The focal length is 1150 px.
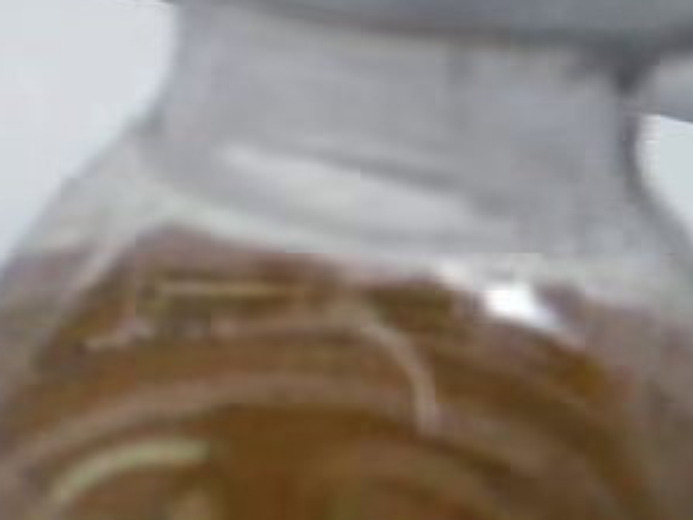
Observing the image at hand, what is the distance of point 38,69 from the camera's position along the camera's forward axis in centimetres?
59.6

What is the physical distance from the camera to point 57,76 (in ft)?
1.934

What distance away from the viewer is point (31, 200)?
0.464 meters

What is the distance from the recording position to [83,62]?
0.615 meters

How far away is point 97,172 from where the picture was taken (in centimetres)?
48.7

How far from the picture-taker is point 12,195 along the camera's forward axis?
0.464 m
